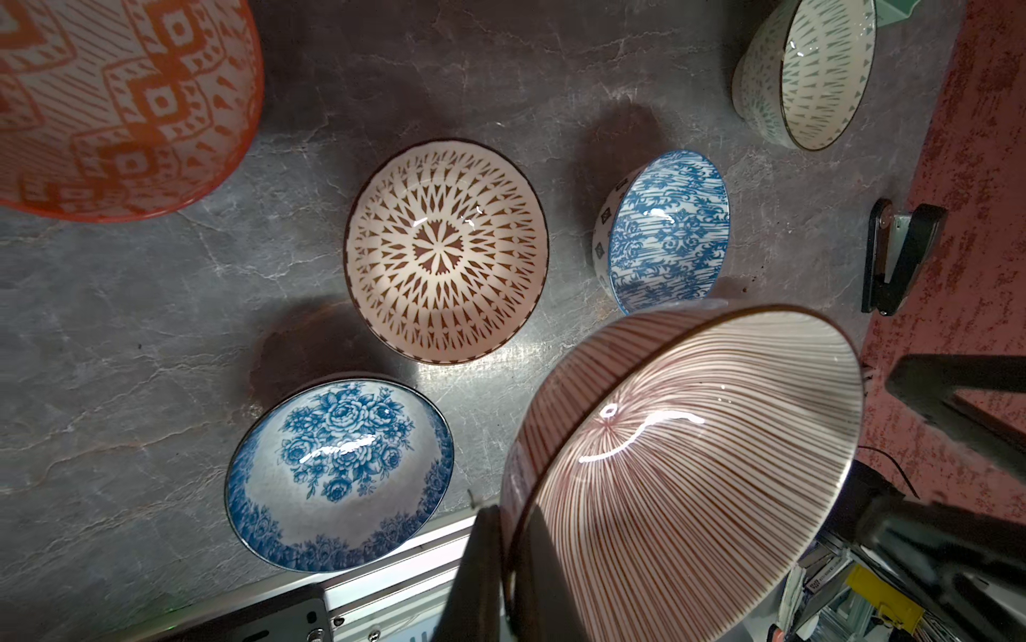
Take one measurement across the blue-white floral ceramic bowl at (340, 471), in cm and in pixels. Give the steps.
True size ≈ 10.8 cm
Edge pixels: (298, 393), (380, 556)
Size in the image = √((380 - 298)² + (556 - 393)²) = 182 px
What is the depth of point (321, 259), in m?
0.219
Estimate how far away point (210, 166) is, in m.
0.157
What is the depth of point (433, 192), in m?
0.217
